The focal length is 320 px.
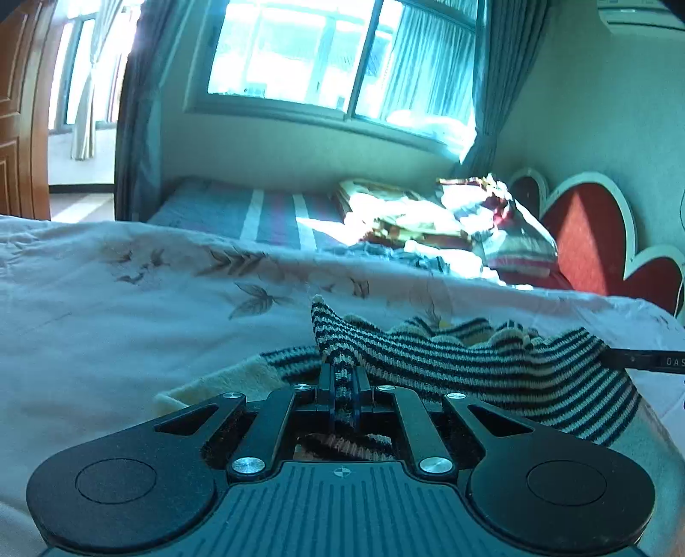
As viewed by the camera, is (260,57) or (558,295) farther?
(260,57)

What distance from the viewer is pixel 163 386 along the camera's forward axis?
6.20 inches

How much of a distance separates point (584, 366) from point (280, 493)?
0.923 ft

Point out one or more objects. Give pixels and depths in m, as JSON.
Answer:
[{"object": "pale floral sheet", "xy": [107, 309], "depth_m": 0.195}, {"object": "red heart-shaped headboard", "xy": [587, 240], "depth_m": 1.283}, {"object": "cream fleece cloth", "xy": [223, 381], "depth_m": 0.164}]

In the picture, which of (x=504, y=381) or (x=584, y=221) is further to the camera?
(x=584, y=221)

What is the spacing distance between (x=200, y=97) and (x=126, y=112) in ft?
1.369

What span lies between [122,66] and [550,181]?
3961 mm

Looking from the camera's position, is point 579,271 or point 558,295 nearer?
point 558,295

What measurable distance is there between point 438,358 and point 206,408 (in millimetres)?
147

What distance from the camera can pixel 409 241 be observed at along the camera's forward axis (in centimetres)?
110.6

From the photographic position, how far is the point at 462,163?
68.48 inches

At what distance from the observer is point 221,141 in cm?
144.7

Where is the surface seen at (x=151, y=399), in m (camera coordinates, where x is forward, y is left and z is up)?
(0.146, 0.105, -0.057)

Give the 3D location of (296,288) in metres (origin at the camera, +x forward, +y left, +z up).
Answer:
(0.280, 0.041, 0.006)

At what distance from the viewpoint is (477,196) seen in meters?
1.421

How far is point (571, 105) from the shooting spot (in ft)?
4.318

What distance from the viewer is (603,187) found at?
115.4 centimetres

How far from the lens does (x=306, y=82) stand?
1.527 m
